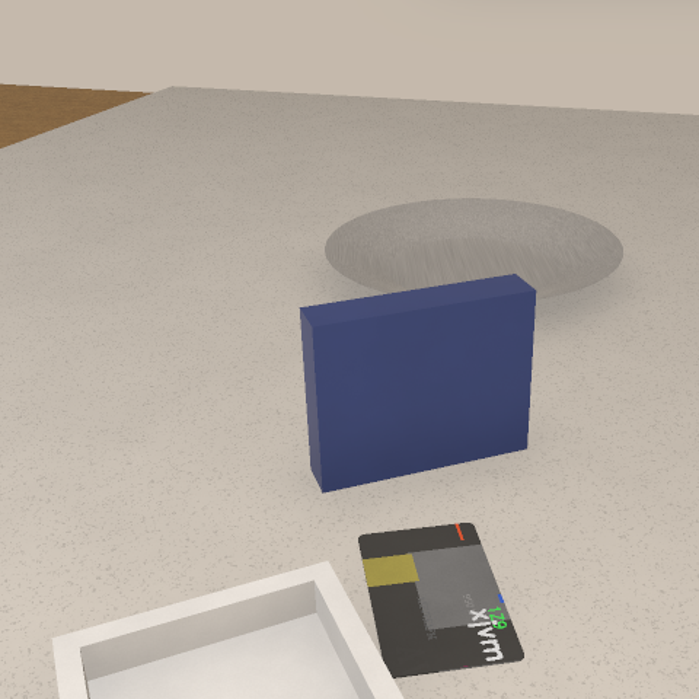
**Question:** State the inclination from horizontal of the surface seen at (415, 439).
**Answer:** Around 90°

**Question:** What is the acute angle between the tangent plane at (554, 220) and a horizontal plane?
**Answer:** Around 25°

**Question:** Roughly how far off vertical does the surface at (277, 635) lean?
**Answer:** Around 90°

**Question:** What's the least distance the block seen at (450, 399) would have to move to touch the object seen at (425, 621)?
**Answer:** Around 3.8 cm

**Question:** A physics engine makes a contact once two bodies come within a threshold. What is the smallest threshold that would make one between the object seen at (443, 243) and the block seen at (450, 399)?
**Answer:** Around 11.2 cm

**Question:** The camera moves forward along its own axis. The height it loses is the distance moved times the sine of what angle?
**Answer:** Around 27°

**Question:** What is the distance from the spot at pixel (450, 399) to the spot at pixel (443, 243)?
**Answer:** Around 31.2 cm

